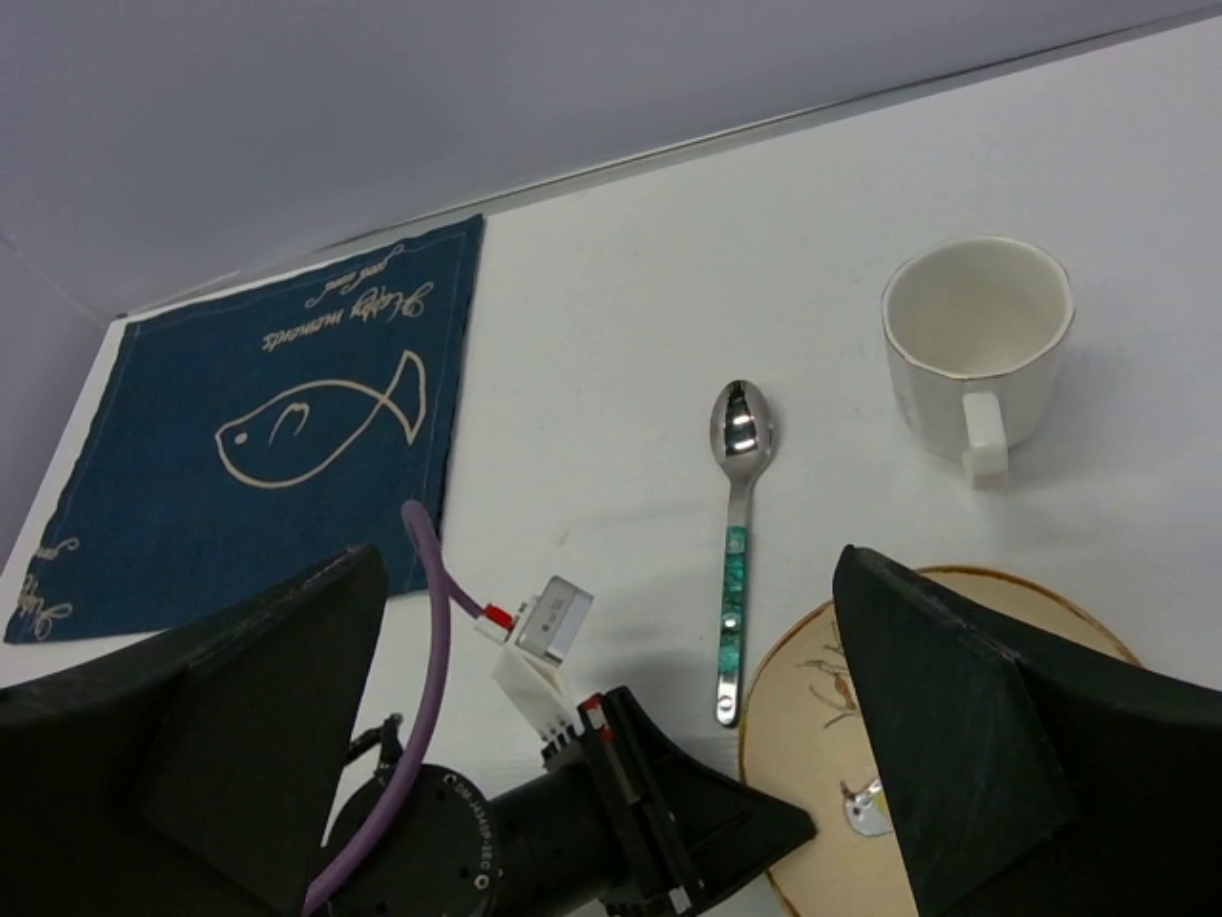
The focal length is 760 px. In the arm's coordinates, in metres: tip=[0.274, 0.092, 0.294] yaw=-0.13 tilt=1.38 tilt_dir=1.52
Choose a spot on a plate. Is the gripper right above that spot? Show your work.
Plate: at (804, 744)
Where the gripper would land: (817, 756)
Offset right in the image ≈ -0.006 m
Offset up in the image ≈ 0.005 m
Image right, in the arm's axes = (cos(yaw), sin(yaw)) = (cos(-0.13), sin(-0.13)) = (0.992, -0.130)
Image up, in the arm's axes = (-sin(yaw), cos(yaw)) = (0.130, 0.992)
Move = offset right × image right + offset up × image up = -0.006 × (0.992, -0.130) + 0.005 × (0.130, 0.992) = (-0.005, 0.006) m
Target = tip + move = (0.274, 0.092) + (-0.005, 0.006) = (0.269, 0.098) m
Length of the move = √((-0.005)² + 0.006²) = 0.008 m
Lined up (within 0.02 m)? 0.008 < 0.02, so yes
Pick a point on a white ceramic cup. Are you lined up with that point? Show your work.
White ceramic cup: at (978, 314)
Where the gripper would land: (817, 756)
Offset right in the image ≈ 0.119 m
Offset up in the image ≈ 0.203 m
Image right, in the arm's axes = (cos(yaw), sin(yaw)) = (cos(-0.13), sin(-0.13)) = (0.992, -0.130)
Image up, in the arm's axes = (-sin(yaw), cos(yaw)) = (0.130, 0.992)
Move = offset right × image right + offset up × image up = 0.119 × (0.992, -0.130) + 0.203 × (0.130, 0.992) = (0.144, 0.186) m
Target = tip + move = (0.274, 0.092) + (0.144, 0.186) = (0.418, 0.278) m
Length of the move = √(0.144² + 0.186²) = 0.235 m
Lined up (within 0.02 m)? 0.235 ≥ 0.02, so no
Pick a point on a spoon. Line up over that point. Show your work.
Spoon: at (739, 428)
Where the gripper would land: (817, 756)
Offset right in the image ≈ -0.022 m
Offset up in the image ≈ 0.193 m
Image right, in the arm's axes = (cos(yaw), sin(yaw)) = (cos(-0.13), sin(-0.13)) = (0.992, -0.130)
Image up, in the arm's axes = (-sin(yaw), cos(yaw)) = (0.130, 0.992)
Move = offset right × image right + offset up × image up = -0.022 × (0.992, -0.130) + 0.193 × (0.130, 0.992) = (0.003, 0.194) m
Target = tip + move = (0.274, 0.092) + (0.003, 0.194) = (0.277, 0.286) m
Length of the move = √(0.003² + 0.194²) = 0.194 m
Already lined up (within 0.02 m)? 0.194 ≥ 0.02, so no
